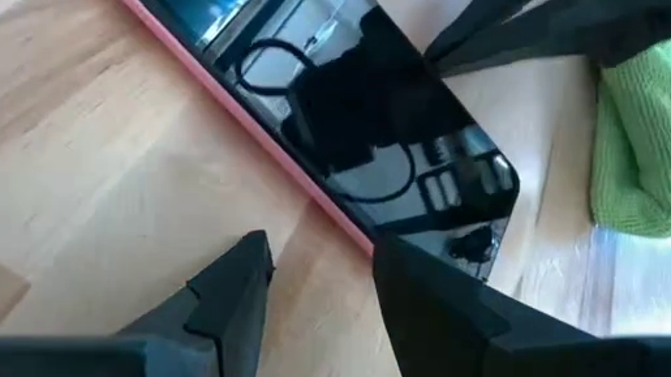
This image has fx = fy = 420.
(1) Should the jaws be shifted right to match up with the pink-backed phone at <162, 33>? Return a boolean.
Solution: false
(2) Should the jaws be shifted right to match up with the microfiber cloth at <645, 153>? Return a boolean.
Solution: true
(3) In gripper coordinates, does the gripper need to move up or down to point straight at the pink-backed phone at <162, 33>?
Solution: up
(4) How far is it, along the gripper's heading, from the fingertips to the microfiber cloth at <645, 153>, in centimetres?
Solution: 8.8 cm
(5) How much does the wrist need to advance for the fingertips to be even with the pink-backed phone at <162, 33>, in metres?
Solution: 0.014 m
